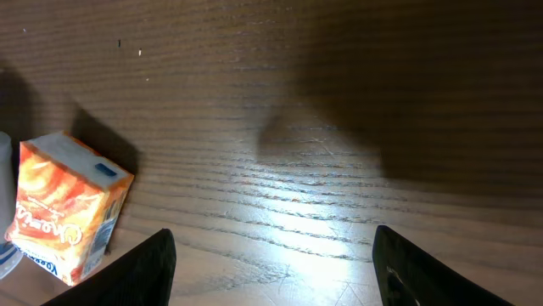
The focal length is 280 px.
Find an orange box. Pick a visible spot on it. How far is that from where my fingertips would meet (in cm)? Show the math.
Where the fingertips would meet: at (268, 253), depth ≈ 9.5 cm
Orange box: at (63, 208), depth ≈ 13.7 cm
Ahead = object depth - fingertip depth = 13.7 - 9.5 = 4.2 cm
Right of the fingertips ≈ -10.3 cm
Down from the fingertips ≈ -0.6 cm
Distance = √(ahead² + right² + down²) = √(4.2² + (-10.3)² + (-0.6)²) = 11.1 cm
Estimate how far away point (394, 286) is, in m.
0.068
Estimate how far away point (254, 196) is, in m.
0.138
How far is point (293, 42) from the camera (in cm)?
11.5
